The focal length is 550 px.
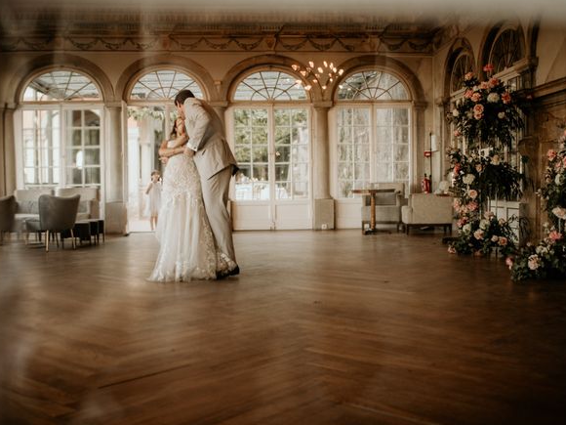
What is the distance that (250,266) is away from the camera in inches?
190

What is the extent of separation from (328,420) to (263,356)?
67 centimetres

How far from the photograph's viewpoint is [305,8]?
0.52 m

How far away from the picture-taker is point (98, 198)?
8.56 meters

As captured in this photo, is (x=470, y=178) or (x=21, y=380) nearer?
(x=21, y=380)

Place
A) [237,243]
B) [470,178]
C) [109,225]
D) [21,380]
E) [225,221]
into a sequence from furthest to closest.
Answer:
[109,225], [237,243], [470,178], [225,221], [21,380]

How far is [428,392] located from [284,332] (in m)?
0.91

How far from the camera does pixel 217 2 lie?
1.80ft

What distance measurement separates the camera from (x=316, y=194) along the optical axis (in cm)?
952

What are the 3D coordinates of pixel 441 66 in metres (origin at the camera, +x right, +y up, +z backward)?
(2.53, 2.32, -8.80)

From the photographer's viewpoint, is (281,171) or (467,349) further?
(281,171)

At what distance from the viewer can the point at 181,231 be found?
386 centimetres

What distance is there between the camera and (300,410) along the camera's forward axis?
1.48 m

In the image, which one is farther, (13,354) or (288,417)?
(13,354)

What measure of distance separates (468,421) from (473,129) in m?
4.92

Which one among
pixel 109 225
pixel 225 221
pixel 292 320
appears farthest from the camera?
pixel 109 225

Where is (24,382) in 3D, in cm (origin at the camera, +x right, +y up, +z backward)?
(-81, -53, -172)

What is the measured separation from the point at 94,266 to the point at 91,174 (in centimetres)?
480

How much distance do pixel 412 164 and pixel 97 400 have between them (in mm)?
8640

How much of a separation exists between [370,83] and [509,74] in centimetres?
349

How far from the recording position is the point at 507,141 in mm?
5752

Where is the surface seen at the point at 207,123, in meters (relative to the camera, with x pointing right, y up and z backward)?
(-0.55, 0.65, -4.03)

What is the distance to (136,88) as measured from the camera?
9381mm
